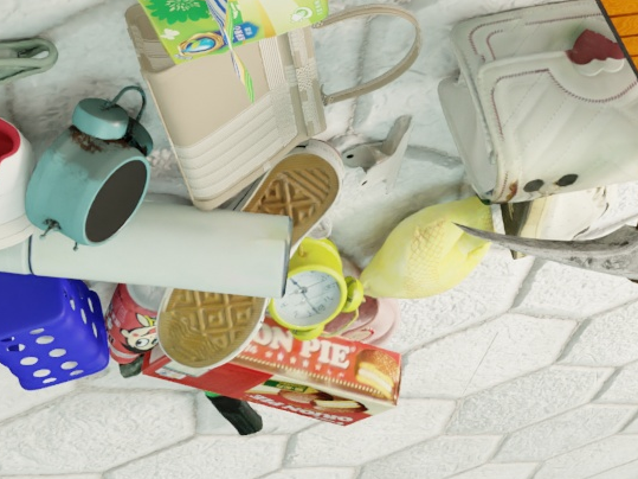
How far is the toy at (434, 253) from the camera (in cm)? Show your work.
Edges: (359, 276), (493, 226)
Physical size across the line of sight ≈ 14.2 cm
Size in pixels = √((493 - 359)² + (276 - 226)²) = 143 px
Focal length ≈ 1090 px
Distance = focal length × physical size / size in pixels = 1090 × 14.2 / 143 = 108.2 cm
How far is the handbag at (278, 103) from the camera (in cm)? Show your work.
Edges: (129, 38), (421, 38)
Physical size across the line of sight ≈ 20.9 cm
Size in pixels = 421 - 129 = 292 px
Distance = focal length × physical size / size in pixels = 1090 × 20.9 / 292 = 78.0 cm
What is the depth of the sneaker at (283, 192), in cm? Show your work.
Edges: (336, 151), (167, 358)
Physical size across the line of sight ≈ 22.8 cm
Size in pixels = √((336 - 167)² + (358 - 151)²) = 267 px
Distance = focal length × physical size / size in pixels = 1090 × 22.8 / 267 = 93.1 cm
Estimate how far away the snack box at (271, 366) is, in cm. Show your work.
Edges: (153, 348), (397, 402)
Physical size across the line of sight ≈ 25.1 cm
Size in pixels = √((397 - 153)² + (402 - 348)²) = 250 px
Distance = focal length × physical size / size in pixels = 1090 × 25.1 / 250 = 109.4 cm
